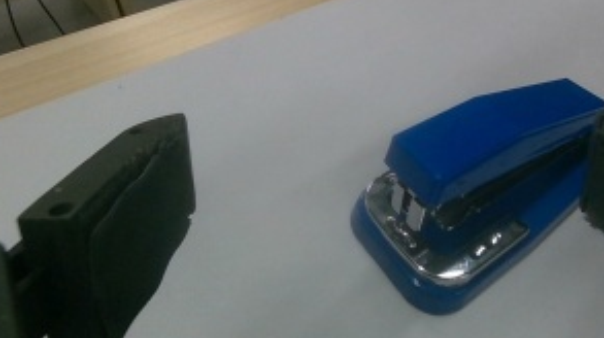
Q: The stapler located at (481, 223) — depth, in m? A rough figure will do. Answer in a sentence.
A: From where the picture was taken, the stapler located at (481, 223) is about 0.17 meters away.
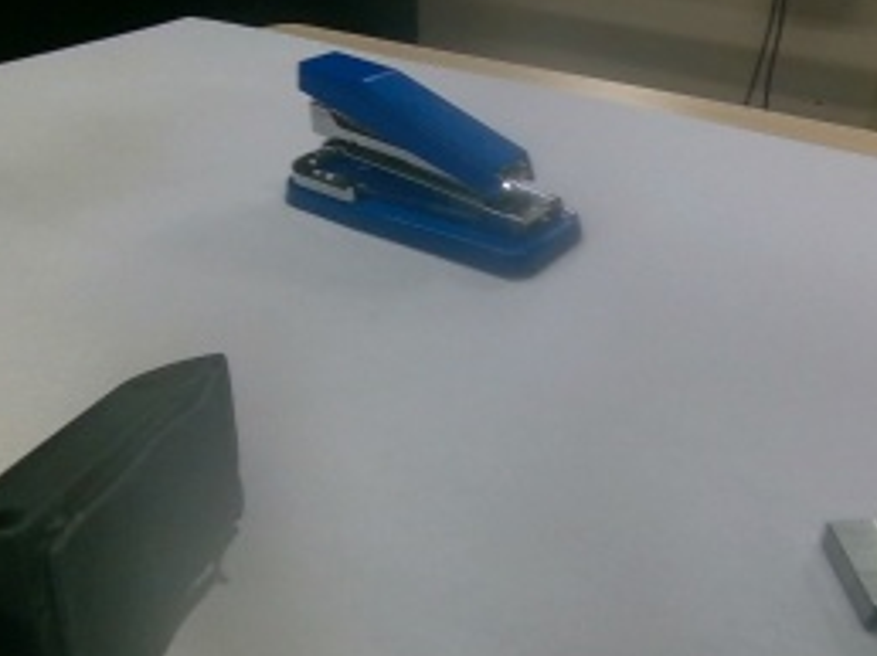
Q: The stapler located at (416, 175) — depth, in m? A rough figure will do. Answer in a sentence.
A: From where the picture was taken, the stapler located at (416, 175) is about 0.30 meters away.
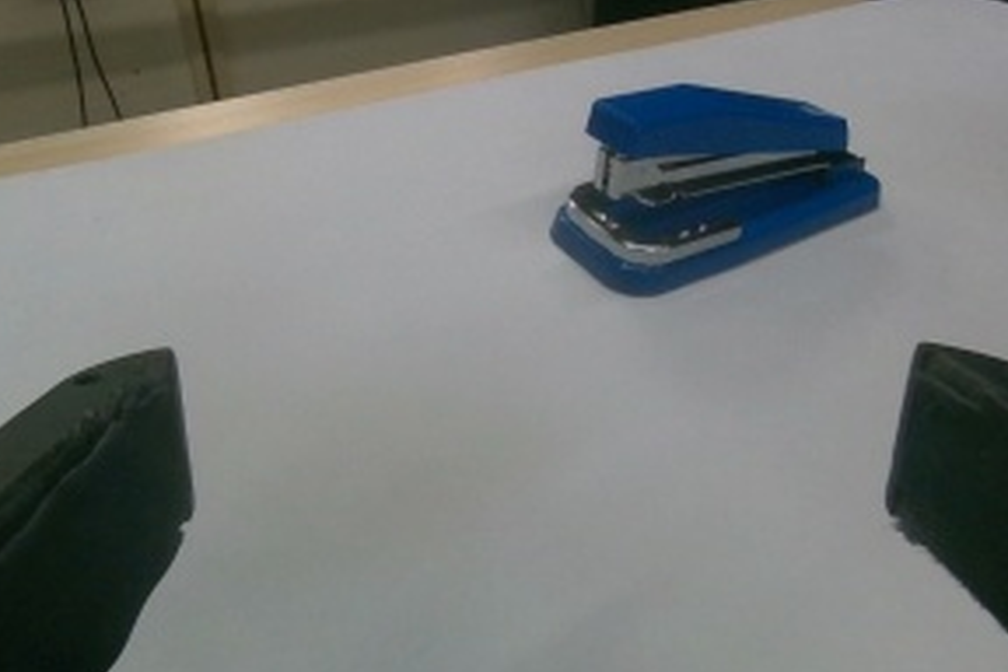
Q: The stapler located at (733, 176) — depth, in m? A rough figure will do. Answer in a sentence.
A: From where the picture was taken, the stapler located at (733, 176) is about 0.28 meters away.
